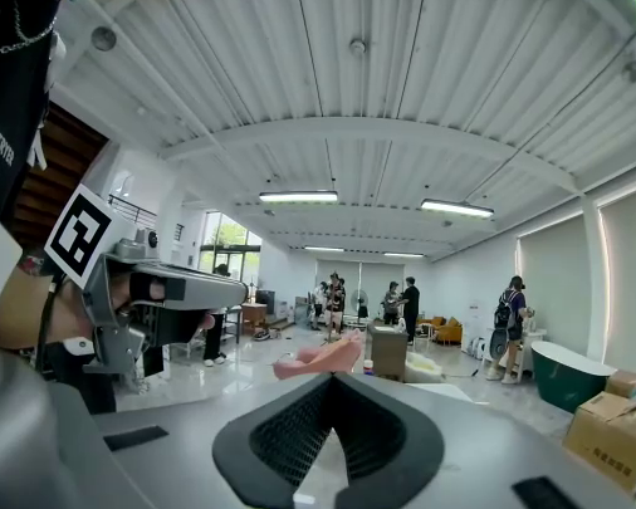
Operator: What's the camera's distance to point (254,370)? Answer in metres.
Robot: 2.409 metres
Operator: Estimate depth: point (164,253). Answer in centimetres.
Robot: 225.9 centimetres
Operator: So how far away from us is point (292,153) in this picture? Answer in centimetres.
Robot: 235.1 centimetres
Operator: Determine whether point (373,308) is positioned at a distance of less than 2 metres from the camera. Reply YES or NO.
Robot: NO
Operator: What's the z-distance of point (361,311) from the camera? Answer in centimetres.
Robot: 565.1 centimetres
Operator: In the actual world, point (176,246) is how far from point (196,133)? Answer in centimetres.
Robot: 749.4 centimetres
